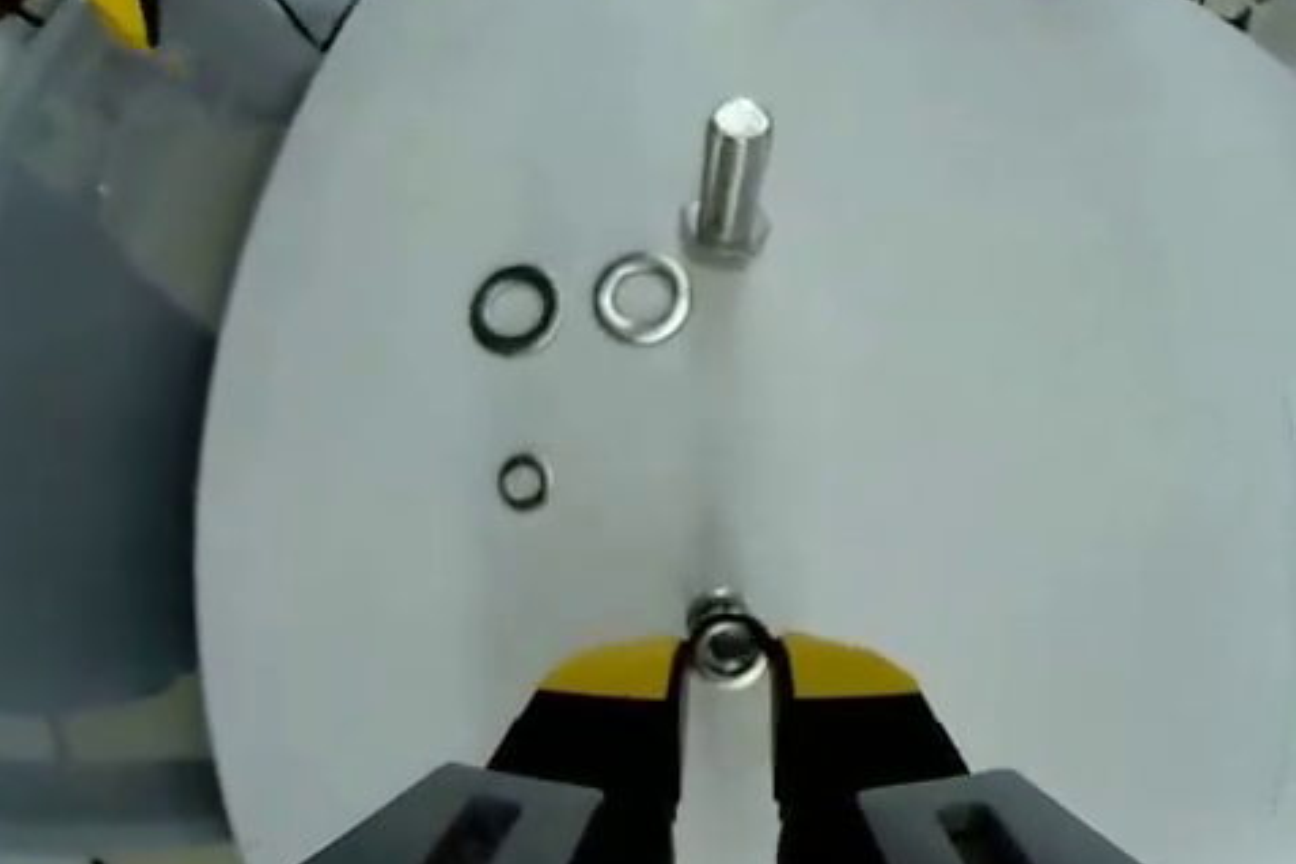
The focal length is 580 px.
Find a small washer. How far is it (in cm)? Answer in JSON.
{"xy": [639, 264], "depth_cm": 20.6}
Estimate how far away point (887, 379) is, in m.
0.201
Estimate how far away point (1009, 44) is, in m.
0.268
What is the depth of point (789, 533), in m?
0.184
